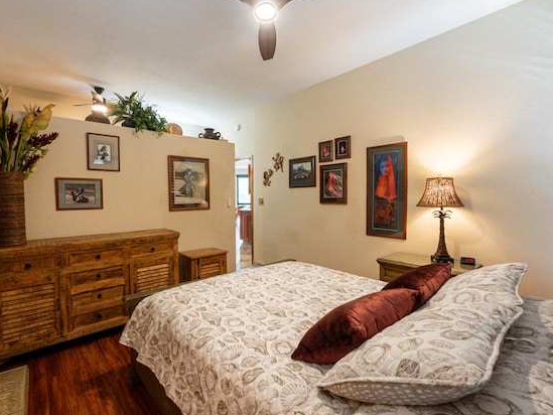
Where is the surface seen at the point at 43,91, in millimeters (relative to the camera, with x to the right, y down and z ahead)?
(-3294, -1643, 3509)

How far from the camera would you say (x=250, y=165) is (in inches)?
197

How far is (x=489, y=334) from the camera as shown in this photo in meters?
0.79

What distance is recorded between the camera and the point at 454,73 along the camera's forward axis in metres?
2.52

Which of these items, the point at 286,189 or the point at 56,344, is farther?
the point at 286,189

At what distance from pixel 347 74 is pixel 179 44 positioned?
78.5 inches

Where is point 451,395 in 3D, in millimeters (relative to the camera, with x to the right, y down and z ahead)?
(401, 432, 617)

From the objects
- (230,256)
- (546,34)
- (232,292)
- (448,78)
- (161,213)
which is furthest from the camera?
(230,256)

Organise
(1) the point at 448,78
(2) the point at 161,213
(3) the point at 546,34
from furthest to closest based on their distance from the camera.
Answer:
(2) the point at 161,213, (1) the point at 448,78, (3) the point at 546,34

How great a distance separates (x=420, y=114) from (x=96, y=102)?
4070 millimetres

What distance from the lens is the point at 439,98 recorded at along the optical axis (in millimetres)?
2612

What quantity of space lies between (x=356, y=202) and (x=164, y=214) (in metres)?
2.40

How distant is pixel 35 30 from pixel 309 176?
10.8 ft

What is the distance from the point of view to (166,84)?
11.2 ft

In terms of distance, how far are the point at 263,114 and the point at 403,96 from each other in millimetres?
2342

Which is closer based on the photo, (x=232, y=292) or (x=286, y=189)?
(x=232, y=292)

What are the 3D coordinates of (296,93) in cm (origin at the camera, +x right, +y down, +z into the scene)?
(29, -172, 395)

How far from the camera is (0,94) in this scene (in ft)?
5.96

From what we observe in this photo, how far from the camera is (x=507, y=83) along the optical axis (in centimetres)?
225

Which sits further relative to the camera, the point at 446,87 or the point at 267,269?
the point at 446,87

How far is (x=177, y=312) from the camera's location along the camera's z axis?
1.33 m

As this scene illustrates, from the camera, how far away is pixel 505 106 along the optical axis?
227cm

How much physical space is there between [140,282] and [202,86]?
104 inches
